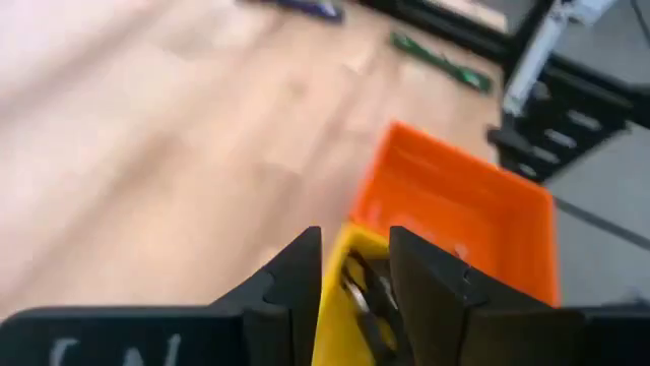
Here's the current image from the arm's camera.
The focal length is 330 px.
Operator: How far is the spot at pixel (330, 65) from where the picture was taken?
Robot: 16.9 in
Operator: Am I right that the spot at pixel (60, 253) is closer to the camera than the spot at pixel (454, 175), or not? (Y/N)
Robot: Y
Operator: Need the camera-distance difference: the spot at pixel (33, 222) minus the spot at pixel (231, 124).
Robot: -3.7 in
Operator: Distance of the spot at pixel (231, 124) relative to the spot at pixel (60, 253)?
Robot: 7.1 in
